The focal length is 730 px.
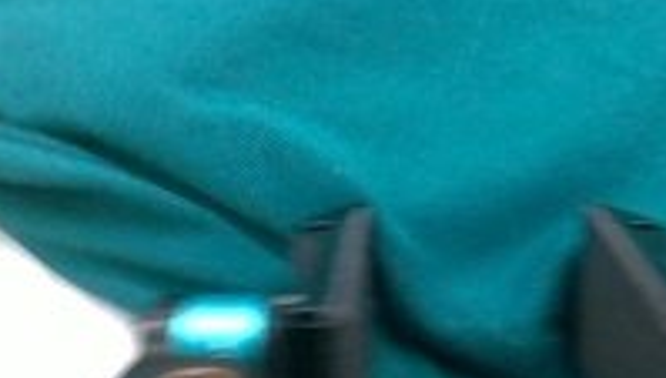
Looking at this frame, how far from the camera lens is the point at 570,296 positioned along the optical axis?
0.309ft

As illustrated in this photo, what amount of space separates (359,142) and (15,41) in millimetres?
54

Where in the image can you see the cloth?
(473, 346)

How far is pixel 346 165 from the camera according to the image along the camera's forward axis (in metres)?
0.106

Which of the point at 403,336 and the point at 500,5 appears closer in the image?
the point at 403,336

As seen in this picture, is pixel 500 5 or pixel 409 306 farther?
pixel 500 5

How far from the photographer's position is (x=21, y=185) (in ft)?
0.354

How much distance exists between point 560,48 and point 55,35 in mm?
79

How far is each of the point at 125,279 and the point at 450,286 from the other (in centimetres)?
4.4

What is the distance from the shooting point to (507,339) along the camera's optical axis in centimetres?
9.1

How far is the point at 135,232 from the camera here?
0.342 feet

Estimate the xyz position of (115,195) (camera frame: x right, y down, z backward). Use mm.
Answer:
(-30, 1, -105)

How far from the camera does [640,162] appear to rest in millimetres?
105

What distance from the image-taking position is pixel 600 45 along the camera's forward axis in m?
0.118

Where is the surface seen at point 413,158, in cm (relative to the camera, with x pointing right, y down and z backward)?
(1.2, -0.4, -10.8)

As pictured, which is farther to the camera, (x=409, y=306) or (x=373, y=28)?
(x=373, y=28)

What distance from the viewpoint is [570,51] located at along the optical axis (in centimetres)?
11.8
